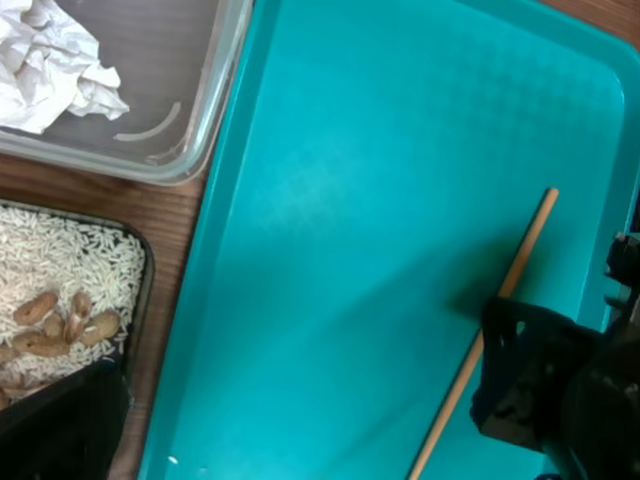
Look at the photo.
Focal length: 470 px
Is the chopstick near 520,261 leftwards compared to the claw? No.
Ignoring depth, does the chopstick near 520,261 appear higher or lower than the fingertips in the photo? Higher.
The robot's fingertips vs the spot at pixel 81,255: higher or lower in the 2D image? Lower.
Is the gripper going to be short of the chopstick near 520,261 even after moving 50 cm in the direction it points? No.
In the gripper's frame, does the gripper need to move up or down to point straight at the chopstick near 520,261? Down.
